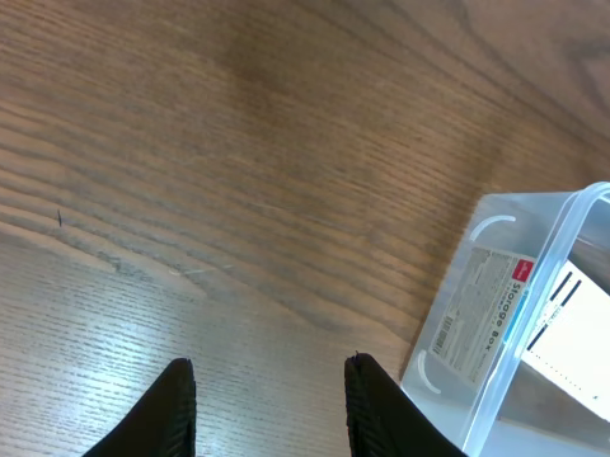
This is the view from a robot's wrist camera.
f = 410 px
Distance of the spot at pixel (568, 364) relative to the spot at pixel (497, 23)? [millimetres] A rough figure will do.
Around 260 mm.

What's the range from the camera to the spot at pixel (497, 23)? [millimetres] A rough figure will do.
Around 295 mm.

Nearer to camera: the spot at pixel (568, 364), or the spot at pixel (345, 32)?
The spot at pixel (345, 32).

From this vantage point, how far off is the spot at pixel (545, 42)? [millimetres] A rough figure will do.
Around 306 mm.

Measure the straight-line distance from the spot at pixel (497, 284) to the spot at pixel (545, 42). [millimetres] A rough figure will do.
Around 192 mm.

What's the length of the vector from the spot at pixel (360, 112) to the spot at pixel (355, 130)? [millimetres] A rough figure will do.
Around 12 mm.

What's the depth to the spot at pixel (497, 284)? [millimetres] A rough figure will do.
Around 243 mm.

Depth estimate for the spot at pixel (355, 130), please. [millimetres] A rough figure will do.
Around 280 mm.

